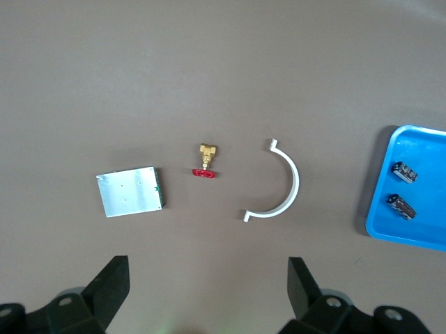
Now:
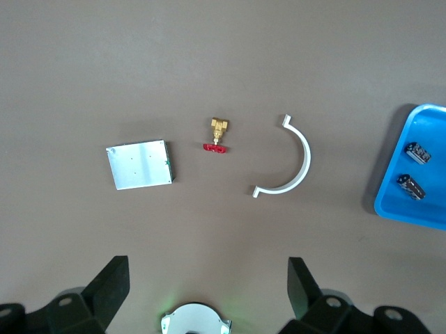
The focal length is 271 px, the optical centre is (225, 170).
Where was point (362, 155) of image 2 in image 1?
[350, 176]
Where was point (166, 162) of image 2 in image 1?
[156, 188]
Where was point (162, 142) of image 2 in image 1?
[151, 168]
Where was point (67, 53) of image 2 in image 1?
[60, 86]
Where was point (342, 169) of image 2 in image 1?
[331, 191]
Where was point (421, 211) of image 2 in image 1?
[413, 231]
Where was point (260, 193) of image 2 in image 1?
[250, 217]
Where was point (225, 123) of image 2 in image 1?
[213, 148]
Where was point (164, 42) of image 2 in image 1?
[154, 73]
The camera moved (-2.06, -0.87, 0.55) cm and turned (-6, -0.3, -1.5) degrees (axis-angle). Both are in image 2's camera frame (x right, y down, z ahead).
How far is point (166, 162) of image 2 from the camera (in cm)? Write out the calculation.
In image 1: (156, 188)
Lens distortion: small
Without the rotation = (156, 188) rotated by (6, 0.3, 1.5) degrees = (158, 158)
Disparity in x = 158 − 166 = -8 px, too small to triangulate
Estimated depth ≈ 59.3 cm
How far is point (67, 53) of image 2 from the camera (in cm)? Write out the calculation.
In image 1: (60, 86)
Lens distortion: small
Without the rotation = (60, 86) rotated by (6, 0.3, 1.5) degrees = (58, 50)
Disparity in x = 58 − 67 = -9 px, too small to triangulate
Estimated depth ≈ 56.8 cm
